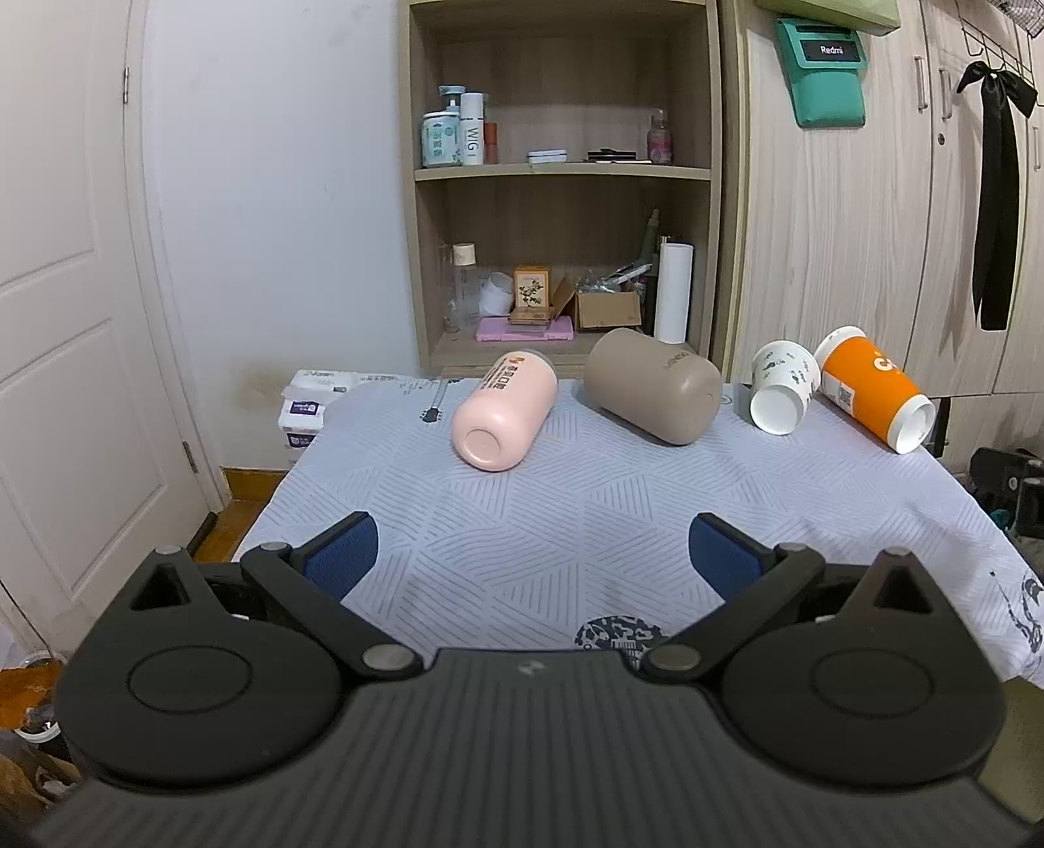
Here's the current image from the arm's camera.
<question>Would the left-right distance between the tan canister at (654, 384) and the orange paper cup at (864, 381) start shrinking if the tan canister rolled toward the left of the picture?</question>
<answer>no</answer>
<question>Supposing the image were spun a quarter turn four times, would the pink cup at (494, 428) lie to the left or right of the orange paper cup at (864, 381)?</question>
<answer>left</answer>
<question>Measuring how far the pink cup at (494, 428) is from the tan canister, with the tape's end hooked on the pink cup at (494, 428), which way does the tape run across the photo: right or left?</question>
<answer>right</answer>
